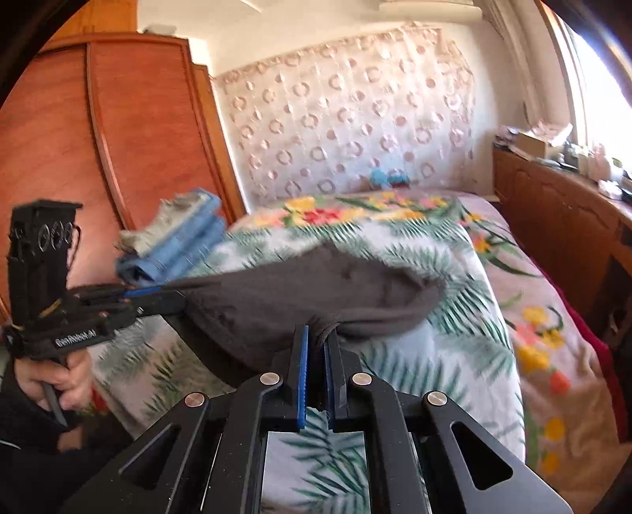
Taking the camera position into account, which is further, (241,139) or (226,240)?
(241,139)

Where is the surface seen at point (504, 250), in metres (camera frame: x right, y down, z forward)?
(0.679, -0.075, 0.692)

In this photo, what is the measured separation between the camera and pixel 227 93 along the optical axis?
1.807m

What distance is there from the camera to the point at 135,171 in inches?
30.96

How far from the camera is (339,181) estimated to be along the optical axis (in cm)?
207.4

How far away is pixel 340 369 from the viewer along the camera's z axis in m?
0.087

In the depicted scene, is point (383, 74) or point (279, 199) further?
point (279, 199)

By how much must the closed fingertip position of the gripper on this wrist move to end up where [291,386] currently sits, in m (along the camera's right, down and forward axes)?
(-0.008, 0.003, -0.050)

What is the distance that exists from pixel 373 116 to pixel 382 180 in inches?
21.38

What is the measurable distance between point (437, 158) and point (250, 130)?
165.1cm

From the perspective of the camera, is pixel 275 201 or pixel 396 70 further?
pixel 275 201

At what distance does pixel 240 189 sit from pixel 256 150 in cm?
45.6

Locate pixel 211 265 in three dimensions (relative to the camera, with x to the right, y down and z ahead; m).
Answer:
(-0.207, -0.014, 0.488)

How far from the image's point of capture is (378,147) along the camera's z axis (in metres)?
1.821

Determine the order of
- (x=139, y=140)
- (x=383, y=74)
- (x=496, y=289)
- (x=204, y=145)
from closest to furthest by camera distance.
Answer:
1. (x=496, y=289)
2. (x=139, y=140)
3. (x=204, y=145)
4. (x=383, y=74)

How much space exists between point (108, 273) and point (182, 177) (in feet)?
1.999

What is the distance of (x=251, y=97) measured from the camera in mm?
1801

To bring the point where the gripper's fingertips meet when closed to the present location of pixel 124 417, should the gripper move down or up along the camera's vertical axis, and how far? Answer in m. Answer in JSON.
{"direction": "down", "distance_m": 0.106}

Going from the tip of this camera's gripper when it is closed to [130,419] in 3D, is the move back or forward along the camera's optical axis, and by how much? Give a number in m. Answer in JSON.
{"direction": "forward", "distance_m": 0.032}

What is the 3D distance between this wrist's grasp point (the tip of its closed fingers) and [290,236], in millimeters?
421

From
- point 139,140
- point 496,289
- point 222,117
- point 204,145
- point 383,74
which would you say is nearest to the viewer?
point 496,289

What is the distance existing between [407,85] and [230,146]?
1706 millimetres

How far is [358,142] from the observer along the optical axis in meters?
1.839

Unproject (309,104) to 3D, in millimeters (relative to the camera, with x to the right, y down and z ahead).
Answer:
(-23, -1396, 1746)

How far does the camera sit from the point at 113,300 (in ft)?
0.414

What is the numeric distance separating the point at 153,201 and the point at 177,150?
0.318 m

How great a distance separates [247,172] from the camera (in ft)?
7.398
